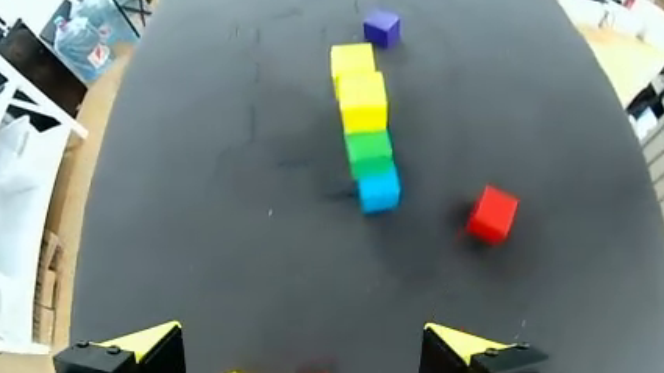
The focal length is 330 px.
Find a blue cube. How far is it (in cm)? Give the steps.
Location: (377, 189)
Edges: (360, 196), (398, 186)
Span in the image = √((398 - 360)² + (196 - 186)²) = 39 px
Actual span ≈ 3.0 cm
Distance = focal length × actual span / span in the image = 330 × 3.0 / 39 = 25.4 cm
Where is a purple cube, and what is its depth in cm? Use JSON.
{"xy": [381, 28], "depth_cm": 30.7}
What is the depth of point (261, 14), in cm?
39.7
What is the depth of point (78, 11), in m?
1.46
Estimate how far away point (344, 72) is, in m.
0.22
